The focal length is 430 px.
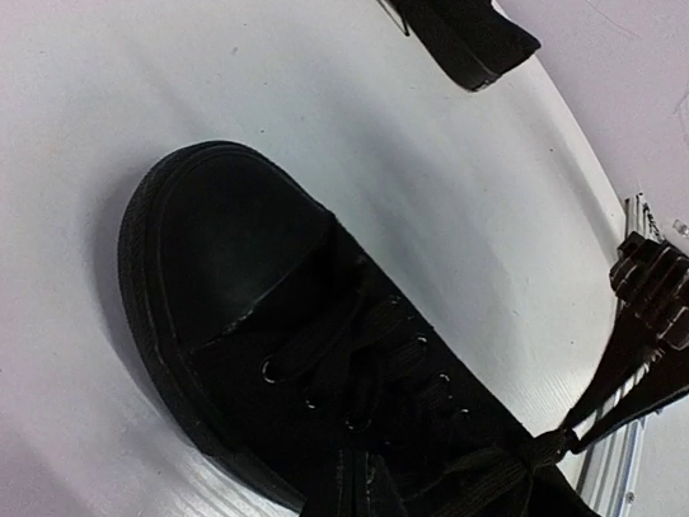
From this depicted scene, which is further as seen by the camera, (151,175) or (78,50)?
(78,50)

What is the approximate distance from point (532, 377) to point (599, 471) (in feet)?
0.396

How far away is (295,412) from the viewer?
124 millimetres

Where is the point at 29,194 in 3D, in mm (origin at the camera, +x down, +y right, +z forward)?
(-21, -110, 123)

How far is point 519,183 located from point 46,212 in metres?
0.335

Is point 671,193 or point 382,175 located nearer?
point 382,175

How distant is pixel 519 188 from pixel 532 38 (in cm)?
12.6

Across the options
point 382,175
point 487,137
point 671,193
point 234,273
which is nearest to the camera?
point 234,273

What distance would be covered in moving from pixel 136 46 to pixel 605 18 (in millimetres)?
587

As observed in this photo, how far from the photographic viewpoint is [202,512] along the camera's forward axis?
0.418 feet

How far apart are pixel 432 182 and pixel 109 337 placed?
20.3 centimetres

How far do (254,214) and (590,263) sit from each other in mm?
387

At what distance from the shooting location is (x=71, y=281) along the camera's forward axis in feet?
0.412

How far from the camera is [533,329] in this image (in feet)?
0.939

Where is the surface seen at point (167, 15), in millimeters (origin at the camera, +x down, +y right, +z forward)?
(-118, -88, 178)

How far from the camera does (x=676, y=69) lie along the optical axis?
0.434m

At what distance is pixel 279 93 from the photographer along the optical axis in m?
0.207

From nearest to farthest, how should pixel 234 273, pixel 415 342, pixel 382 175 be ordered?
pixel 234 273
pixel 415 342
pixel 382 175

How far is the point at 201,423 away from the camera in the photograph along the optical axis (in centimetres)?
11.8

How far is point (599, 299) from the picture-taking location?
38.9 cm

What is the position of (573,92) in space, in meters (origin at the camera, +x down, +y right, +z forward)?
(-0.244, 0.337, 0.542)

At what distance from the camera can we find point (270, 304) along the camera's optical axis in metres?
0.124

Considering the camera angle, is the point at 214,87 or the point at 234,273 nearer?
the point at 234,273
